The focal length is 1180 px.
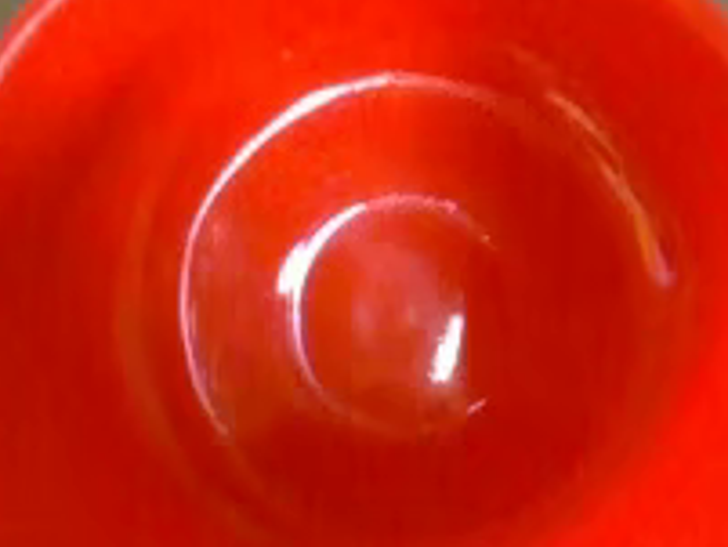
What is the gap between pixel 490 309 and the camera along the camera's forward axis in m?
0.096

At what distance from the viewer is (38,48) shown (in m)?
0.081

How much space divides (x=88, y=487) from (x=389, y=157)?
0.114 ft

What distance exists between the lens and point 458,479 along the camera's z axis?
0.310 ft

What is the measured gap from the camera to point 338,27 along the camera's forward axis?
0.294 ft

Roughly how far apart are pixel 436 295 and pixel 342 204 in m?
0.011

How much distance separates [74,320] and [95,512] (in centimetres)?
1.5

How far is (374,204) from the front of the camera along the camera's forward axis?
0.096m

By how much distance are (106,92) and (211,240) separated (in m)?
0.015

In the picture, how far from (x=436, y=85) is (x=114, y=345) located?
1.27 inches

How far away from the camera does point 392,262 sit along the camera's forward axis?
0.097 m

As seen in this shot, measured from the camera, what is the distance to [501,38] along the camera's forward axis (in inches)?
3.51

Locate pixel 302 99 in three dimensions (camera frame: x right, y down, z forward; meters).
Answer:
(-0.005, -0.013, 0.093)

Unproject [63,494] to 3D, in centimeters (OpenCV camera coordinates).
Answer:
(-2.2, 1.6, 8.5)

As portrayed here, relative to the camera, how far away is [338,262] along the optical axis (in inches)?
3.82

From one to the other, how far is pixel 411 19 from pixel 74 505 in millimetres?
44

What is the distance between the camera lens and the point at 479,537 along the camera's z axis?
0.091 meters

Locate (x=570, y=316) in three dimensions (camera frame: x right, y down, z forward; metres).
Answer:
(0.016, 0.004, 0.094)
